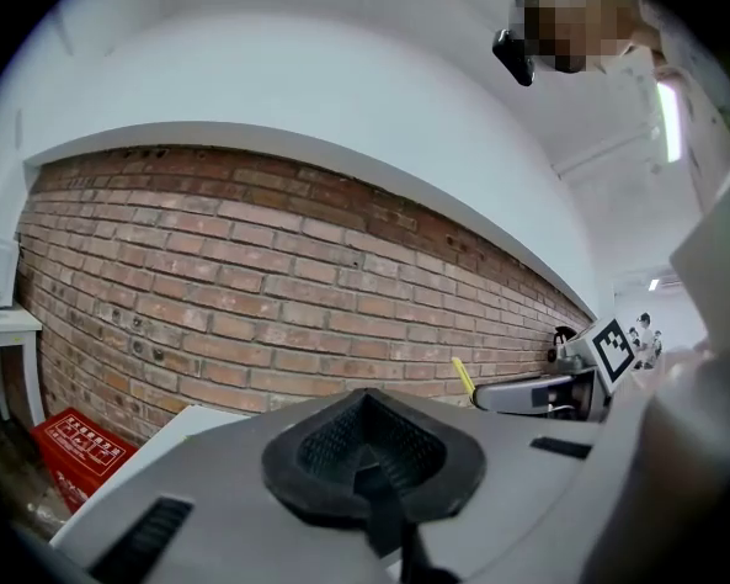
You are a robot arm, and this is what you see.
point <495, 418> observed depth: 61 mm
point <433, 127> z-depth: 511 mm
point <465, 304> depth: 641 mm
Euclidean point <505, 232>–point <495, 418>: 751 mm
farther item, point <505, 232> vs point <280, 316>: point <505, 232>
